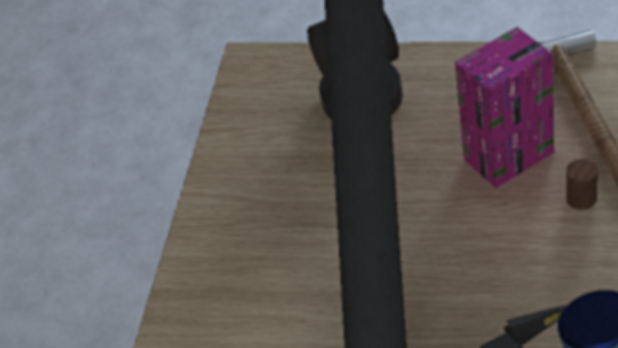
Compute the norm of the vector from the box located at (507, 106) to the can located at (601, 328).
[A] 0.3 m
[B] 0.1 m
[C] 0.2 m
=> [A] 0.3 m
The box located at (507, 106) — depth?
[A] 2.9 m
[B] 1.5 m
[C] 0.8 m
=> [B] 1.5 m
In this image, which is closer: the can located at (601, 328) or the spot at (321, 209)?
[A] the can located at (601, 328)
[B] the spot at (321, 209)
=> [A] the can located at (601, 328)
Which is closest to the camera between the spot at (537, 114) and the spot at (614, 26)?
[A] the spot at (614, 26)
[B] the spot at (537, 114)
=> [B] the spot at (537, 114)
